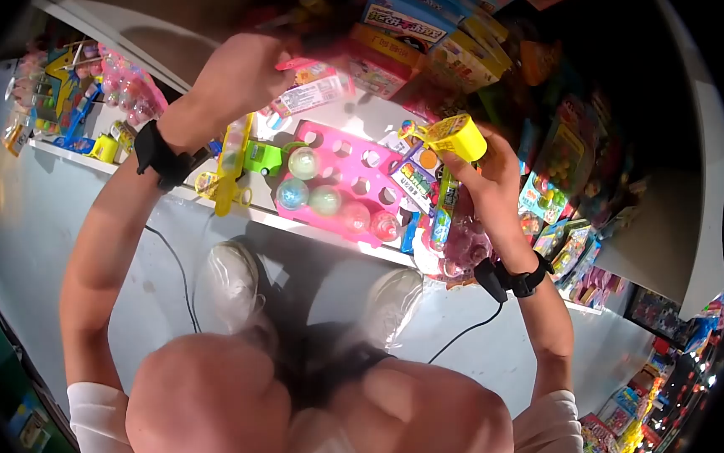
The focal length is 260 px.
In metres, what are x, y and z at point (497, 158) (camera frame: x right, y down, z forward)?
(0.147, -0.074, 0.245)

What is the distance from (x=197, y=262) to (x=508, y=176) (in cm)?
56.9

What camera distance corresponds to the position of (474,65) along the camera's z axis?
284 mm

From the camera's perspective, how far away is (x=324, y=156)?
350 mm

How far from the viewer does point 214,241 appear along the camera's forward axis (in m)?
0.469

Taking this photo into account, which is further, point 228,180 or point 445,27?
point 228,180

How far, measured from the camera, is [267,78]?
18.2 cm

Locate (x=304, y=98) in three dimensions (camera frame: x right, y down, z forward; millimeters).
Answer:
(-73, -167, 302)

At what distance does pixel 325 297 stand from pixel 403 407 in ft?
1.223

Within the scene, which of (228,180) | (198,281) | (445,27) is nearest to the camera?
(445,27)

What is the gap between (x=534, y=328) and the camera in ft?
0.922

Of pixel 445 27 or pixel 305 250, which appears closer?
pixel 445 27

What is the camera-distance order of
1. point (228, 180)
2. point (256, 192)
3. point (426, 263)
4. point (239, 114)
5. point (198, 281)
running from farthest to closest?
point (198, 281) → point (426, 263) → point (256, 192) → point (228, 180) → point (239, 114)

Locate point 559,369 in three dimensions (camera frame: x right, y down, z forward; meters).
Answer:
(0.274, 0.192, 0.234)

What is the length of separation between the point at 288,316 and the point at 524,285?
46.0 cm

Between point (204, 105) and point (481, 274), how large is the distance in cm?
36.1

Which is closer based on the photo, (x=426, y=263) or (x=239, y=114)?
(x=239, y=114)

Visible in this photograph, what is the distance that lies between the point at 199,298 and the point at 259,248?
197 mm

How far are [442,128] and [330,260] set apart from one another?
1.261ft

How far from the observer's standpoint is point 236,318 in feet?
1.388

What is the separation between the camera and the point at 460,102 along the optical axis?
353 mm

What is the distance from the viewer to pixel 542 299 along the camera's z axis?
26.1cm

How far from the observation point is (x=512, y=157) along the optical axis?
23.2 cm
